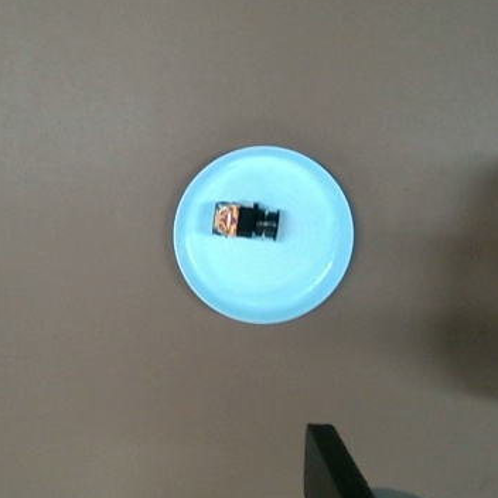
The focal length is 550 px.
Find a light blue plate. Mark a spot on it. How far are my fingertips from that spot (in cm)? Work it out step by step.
Where the fingertips would meet: pixel (144, 453), depth ≈ 16.4 cm
Light blue plate: pixel (251, 279), depth ≈ 59.3 cm
Forward = object depth − fingertip depth = 59.3 − 16.4 = 42.9 cm
Right of the fingertips ≈ 8.9 cm
Down from the fingertips ≈ -2.7 cm
Total distance = √(forward² + right² + down²) = √(42.9² + 8.9² + (-2.7)²) = 43.9 cm
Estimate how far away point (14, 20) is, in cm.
59.2
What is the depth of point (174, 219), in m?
0.60
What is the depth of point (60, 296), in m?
0.63
